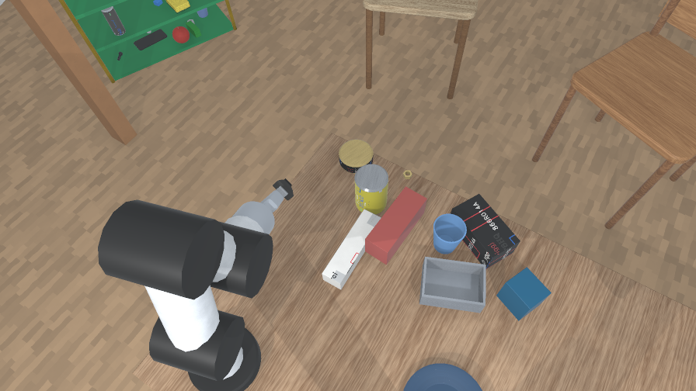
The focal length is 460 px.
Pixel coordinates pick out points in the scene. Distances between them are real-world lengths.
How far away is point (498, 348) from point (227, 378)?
52.6 cm

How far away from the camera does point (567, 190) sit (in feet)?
6.050

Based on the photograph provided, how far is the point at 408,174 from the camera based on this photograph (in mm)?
1132

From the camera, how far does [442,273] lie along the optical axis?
99.3cm

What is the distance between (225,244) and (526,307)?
0.578 metres

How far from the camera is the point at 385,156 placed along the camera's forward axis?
6.435 ft

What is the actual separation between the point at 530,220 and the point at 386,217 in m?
1.001

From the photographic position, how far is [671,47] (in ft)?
5.236

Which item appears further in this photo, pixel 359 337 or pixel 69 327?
pixel 69 327

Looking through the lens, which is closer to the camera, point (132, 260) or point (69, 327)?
point (132, 260)

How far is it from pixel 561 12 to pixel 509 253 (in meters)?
1.937

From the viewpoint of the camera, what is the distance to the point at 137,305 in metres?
1.654

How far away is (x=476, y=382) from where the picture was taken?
2.828 ft

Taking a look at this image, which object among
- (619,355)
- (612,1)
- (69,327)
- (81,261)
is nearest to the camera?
(619,355)

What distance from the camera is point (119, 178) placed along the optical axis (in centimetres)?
194.9

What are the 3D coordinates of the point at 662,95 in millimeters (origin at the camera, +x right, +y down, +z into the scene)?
(1013, -324, 1485)

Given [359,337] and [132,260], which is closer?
[132,260]

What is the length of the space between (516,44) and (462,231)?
1.663 m

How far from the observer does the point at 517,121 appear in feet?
6.682

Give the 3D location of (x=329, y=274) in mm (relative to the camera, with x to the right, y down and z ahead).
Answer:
(-38, 165, 963)

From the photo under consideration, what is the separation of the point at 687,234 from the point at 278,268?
5.224 ft

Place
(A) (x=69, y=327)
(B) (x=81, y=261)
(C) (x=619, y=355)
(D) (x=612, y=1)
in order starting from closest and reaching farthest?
(C) (x=619, y=355) → (A) (x=69, y=327) → (B) (x=81, y=261) → (D) (x=612, y=1)

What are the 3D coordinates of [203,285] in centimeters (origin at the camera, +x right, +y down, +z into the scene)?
(-18.8, 11.8, 60.2)
